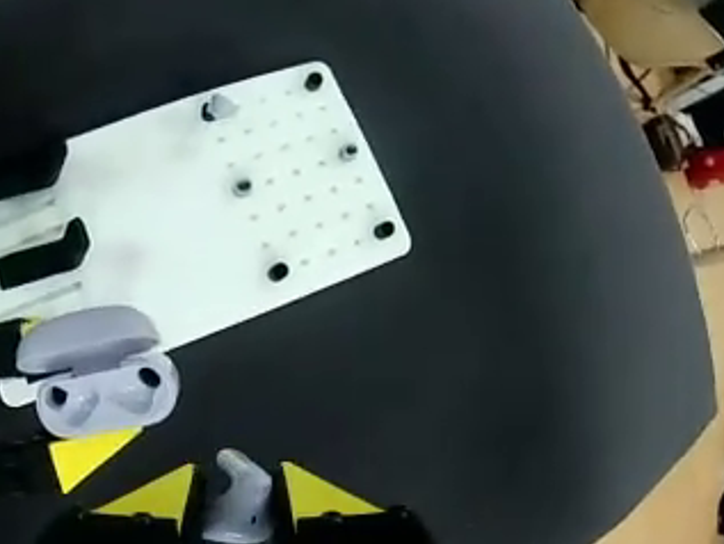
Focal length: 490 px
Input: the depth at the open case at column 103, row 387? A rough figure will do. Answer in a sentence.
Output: The image puts the open case at column 103, row 387 at a depth of 14 cm.
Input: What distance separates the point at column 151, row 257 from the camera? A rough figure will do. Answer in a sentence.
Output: The camera's distance to the point at column 151, row 257 comes out to 28 cm.
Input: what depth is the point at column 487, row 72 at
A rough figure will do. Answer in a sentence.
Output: In camera coordinates, the point at column 487, row 72 has a depth of 41 cm.
